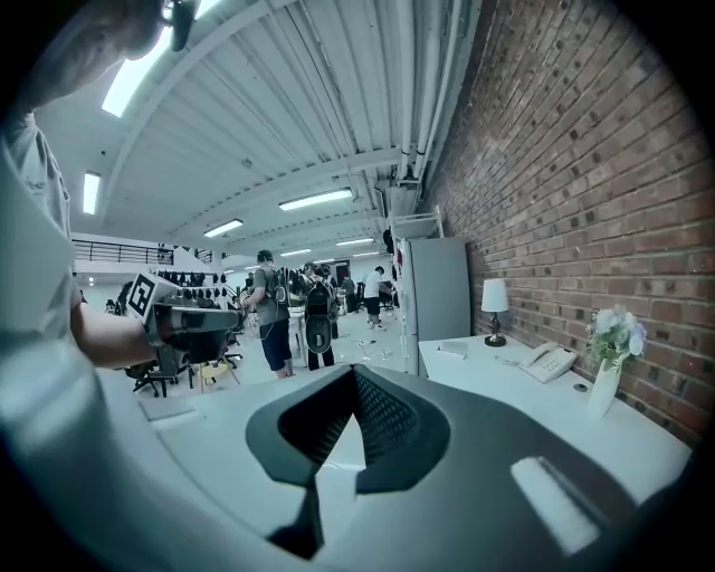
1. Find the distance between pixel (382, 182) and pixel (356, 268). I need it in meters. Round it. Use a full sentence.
Taking depth into account, pixel (382, 182) and pixel (356, 268) are 2.3 metres apart.
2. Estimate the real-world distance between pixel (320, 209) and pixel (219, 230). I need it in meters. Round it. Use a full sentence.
The segment joining pixel (320, 209) and pixel (219, 230) has a length of 2.3 metres.
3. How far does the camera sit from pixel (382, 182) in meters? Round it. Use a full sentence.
The distance between the camera and pixel (382, 182) comes out to 2.5 metres.
